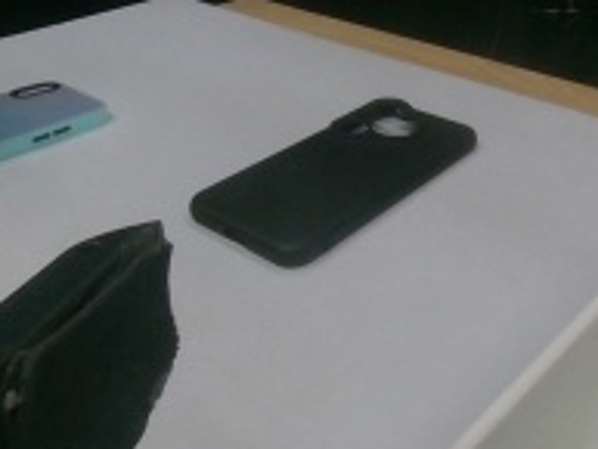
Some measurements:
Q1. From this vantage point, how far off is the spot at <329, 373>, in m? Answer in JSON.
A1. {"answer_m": 0.253}

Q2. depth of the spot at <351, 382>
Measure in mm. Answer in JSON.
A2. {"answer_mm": 248}

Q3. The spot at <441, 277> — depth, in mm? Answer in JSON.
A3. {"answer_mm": 295}

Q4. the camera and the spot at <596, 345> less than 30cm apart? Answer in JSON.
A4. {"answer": true}

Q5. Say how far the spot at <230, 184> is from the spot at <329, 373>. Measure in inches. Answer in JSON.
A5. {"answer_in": 5.4}

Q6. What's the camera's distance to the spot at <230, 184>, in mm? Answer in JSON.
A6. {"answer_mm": 356}

